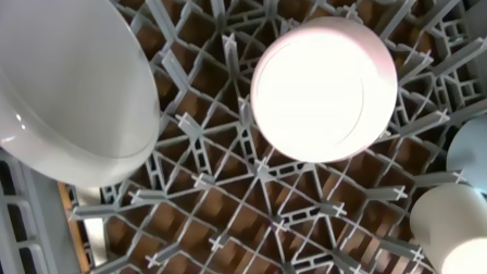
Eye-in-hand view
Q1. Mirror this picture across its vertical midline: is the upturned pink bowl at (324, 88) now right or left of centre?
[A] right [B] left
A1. B

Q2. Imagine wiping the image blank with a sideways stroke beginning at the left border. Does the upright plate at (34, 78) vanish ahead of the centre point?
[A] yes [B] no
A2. A

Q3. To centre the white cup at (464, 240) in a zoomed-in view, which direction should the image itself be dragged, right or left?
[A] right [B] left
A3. B

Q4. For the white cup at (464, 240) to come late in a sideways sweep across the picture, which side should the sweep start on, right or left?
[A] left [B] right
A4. A

